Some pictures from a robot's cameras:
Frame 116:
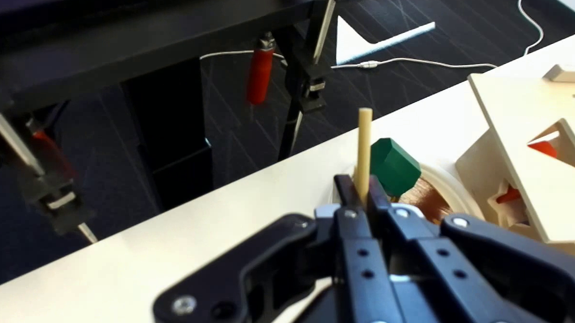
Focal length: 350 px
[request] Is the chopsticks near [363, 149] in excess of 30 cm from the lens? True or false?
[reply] false
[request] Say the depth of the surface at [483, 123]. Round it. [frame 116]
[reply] 42 cm
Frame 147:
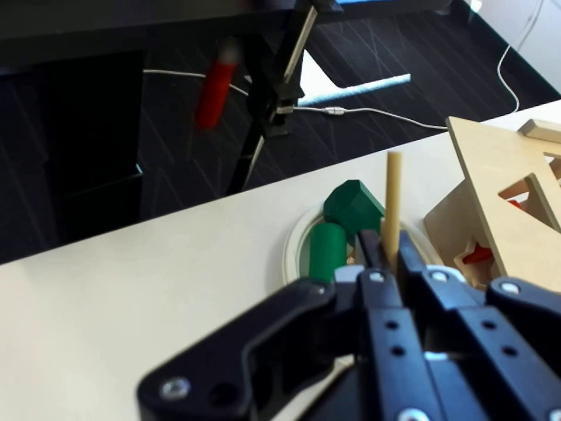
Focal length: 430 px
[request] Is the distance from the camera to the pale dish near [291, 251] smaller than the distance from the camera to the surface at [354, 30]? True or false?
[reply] true
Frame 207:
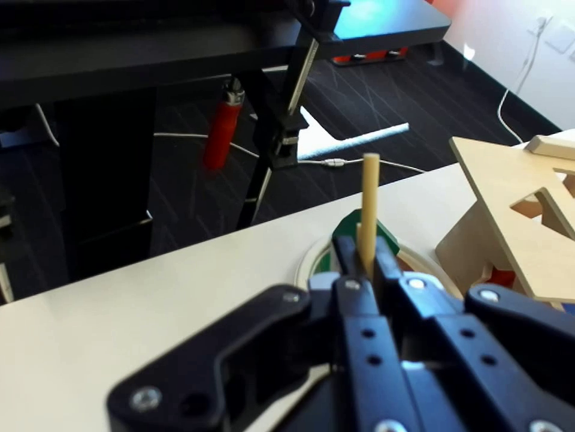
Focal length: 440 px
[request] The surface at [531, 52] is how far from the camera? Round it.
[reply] 246 cm
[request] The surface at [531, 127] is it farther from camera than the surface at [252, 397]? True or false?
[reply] true
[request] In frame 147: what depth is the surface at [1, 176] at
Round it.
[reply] 114 cm
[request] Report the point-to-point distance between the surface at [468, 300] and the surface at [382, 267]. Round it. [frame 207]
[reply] 3 cm
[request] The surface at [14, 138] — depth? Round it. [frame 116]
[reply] 17 cm
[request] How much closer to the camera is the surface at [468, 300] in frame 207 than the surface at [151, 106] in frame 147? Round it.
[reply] 131 cm
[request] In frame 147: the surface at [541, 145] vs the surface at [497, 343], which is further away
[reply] the surface at [541, 145]
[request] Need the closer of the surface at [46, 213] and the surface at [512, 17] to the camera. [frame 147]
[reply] the surface at [46, 213]
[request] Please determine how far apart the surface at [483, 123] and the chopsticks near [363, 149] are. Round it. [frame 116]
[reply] 33 cm
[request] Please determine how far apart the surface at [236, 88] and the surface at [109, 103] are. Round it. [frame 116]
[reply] 47 cm
